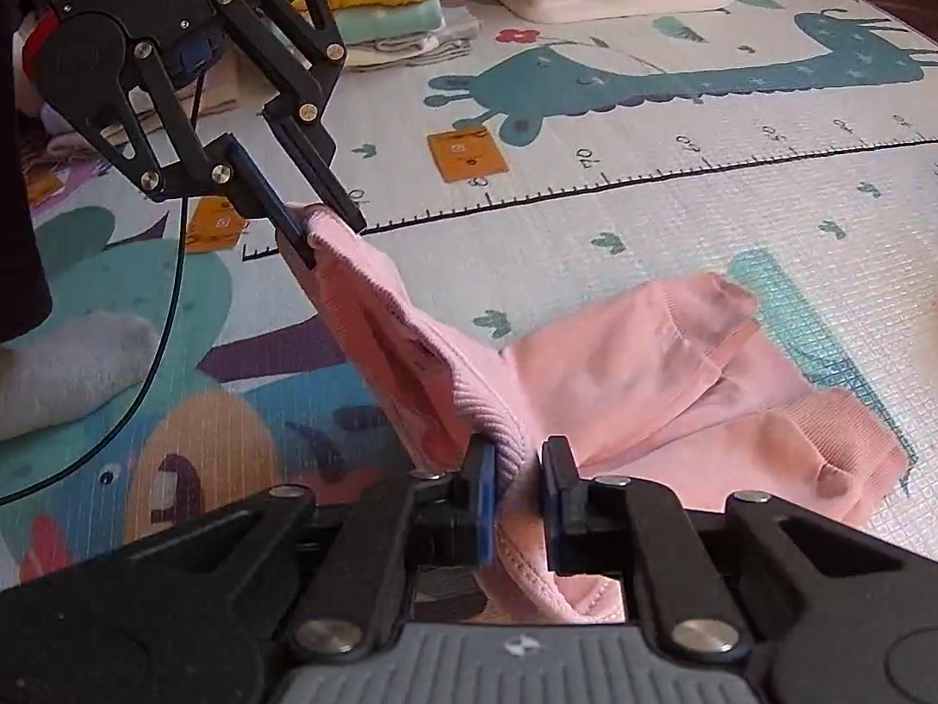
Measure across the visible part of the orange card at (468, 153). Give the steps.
True size ≈ 5.8 cm
Opposite edges: (434, 159), (498, 148)
Size in the image = sqrt((498 - 434)^2 + (159 - 148)^2) = 65 px
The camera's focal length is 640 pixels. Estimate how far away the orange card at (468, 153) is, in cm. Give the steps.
Distance = focal length * true size / size in the image = 640 * 5.8 / 65 = 57.1 cm
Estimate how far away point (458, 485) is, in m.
0.109
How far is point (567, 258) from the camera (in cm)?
45.8
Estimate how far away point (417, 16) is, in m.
0.628
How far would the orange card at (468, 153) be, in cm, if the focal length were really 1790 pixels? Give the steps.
Distance = focal length * true size / size in the image = 1790 * 5.8 / 65 = 159.7 cm
